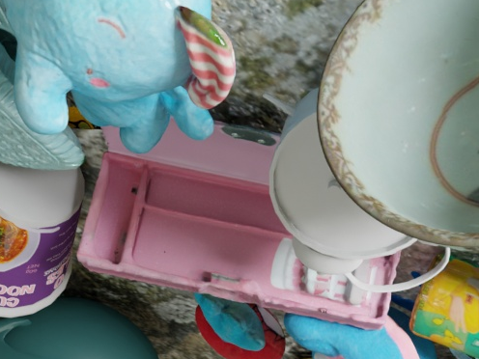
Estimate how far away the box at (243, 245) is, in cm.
61.9
